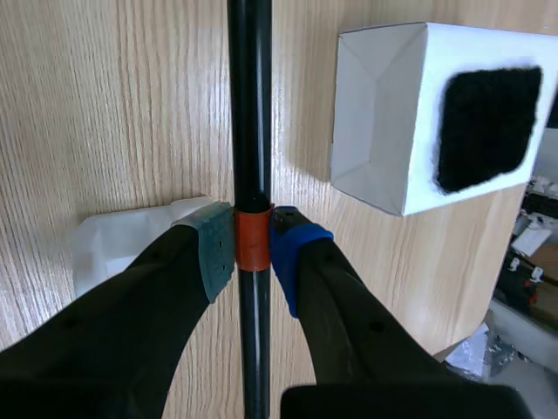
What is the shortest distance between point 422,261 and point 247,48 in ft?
1.172

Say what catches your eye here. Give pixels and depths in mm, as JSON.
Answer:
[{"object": "long thin black charging rod", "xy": [250, 105], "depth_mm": 92}]

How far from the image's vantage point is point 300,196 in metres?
0.272

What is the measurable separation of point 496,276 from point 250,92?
53.0 centimetres

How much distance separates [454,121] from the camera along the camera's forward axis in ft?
0.683

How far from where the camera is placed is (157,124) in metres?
0.203

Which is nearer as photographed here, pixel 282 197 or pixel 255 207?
pixel 255 207

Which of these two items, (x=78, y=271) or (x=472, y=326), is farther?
(x=472, y=326)

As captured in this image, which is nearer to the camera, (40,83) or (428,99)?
(40,83)

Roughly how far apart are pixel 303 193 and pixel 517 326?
5.920 ft

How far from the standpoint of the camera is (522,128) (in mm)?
247

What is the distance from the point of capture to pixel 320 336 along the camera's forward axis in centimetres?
7.9

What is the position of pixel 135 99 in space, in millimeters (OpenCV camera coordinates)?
(-85, -62, 194)

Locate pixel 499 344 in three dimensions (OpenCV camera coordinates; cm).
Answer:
(103.8, 66.1, 163.0)

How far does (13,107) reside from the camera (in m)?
0.167

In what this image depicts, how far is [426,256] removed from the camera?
387 millimetres

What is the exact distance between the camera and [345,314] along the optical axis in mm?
66

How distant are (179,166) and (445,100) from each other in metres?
0.167
